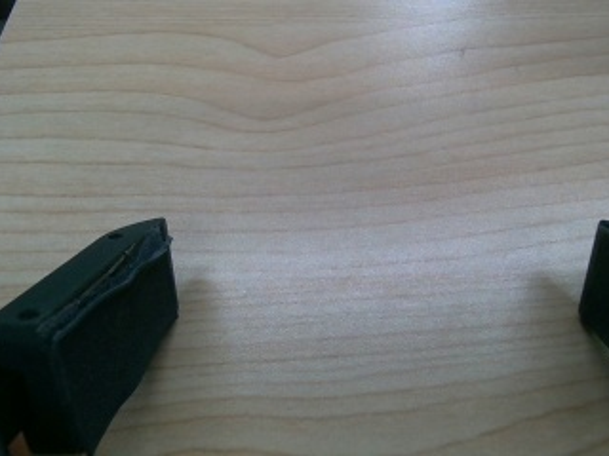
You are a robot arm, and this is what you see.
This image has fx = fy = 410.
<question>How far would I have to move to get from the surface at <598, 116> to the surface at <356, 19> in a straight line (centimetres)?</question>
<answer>8.2</answer>
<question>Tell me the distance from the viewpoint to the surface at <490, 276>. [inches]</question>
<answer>3.9</answer>
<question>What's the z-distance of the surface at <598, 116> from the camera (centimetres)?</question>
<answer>11.6</answer>
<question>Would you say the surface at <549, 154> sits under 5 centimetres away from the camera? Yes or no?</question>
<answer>no</answer>
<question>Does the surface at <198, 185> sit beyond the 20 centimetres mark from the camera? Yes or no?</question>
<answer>no</answer>
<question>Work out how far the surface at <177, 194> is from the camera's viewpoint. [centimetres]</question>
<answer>11.5</answer>
